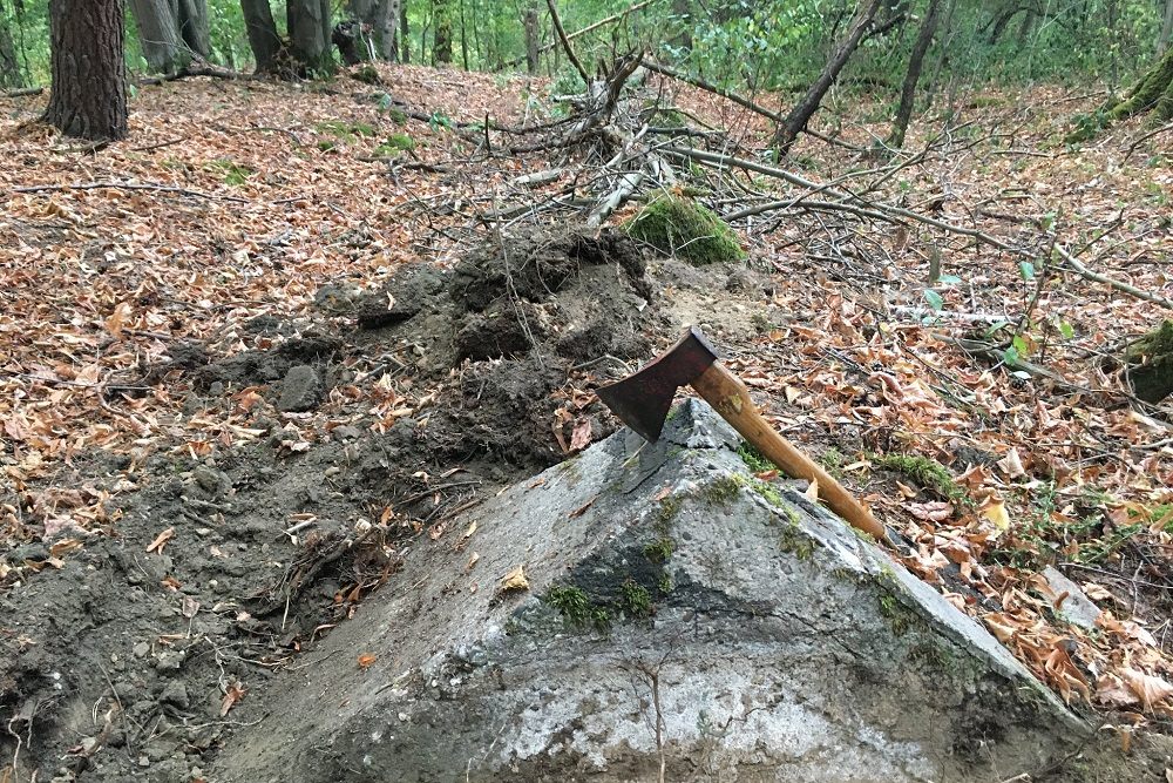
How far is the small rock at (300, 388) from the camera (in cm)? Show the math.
Opposite edges: (300, 365), (300, 412)
Real span ≈ 24.3 cm
Span in the image = 412 − 365 = 47 px
Focal length ≈ 750 px
Distance = focal length × real span / span in the image = 750 × 24.3 / 47 = 387.8 cm
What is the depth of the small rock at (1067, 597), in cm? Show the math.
Opposite edges: (1041, 570), (1095, 627)
Real span ≈ 25.9 cm
Span in the image = √((1095 − 1041)² + (627 − 570)²) = 79 px
Distance = focal length × real span / span in the image = 750 × 25.9 / 79 = 245.9 cm
